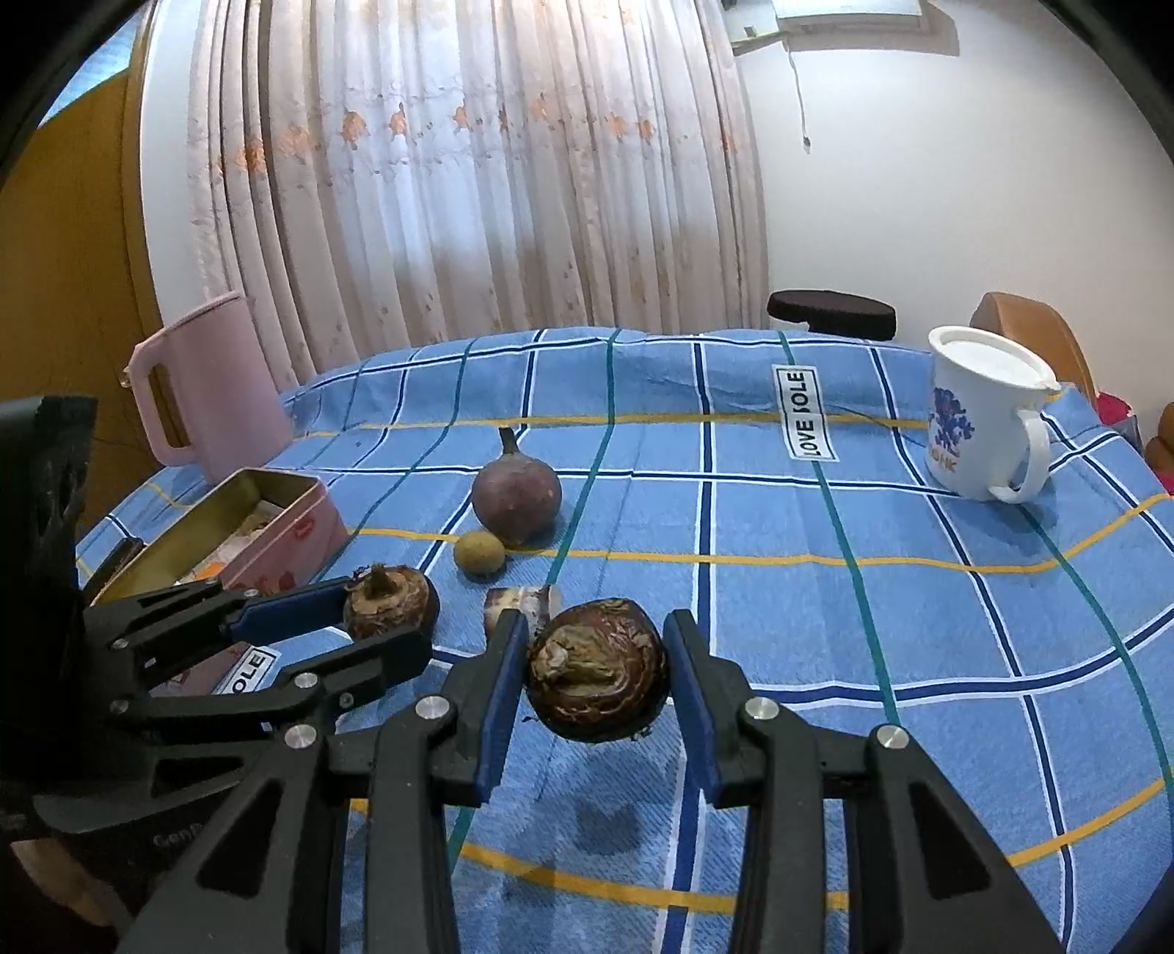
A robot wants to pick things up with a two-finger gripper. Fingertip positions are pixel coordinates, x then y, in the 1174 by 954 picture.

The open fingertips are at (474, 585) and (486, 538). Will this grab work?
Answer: No

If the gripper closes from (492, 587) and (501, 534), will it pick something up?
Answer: No

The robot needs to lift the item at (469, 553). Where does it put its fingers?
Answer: [[441, 545], [529, 578]]

